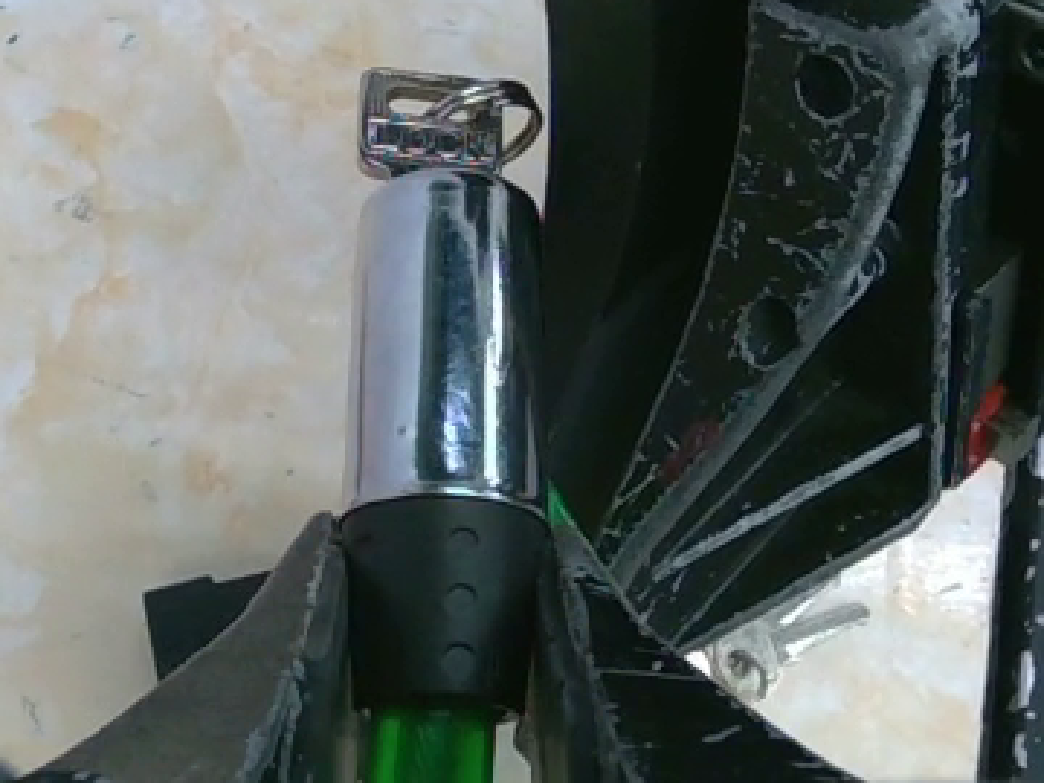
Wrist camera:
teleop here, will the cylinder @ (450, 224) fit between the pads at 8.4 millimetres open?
no

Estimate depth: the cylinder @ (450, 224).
0.130 metres

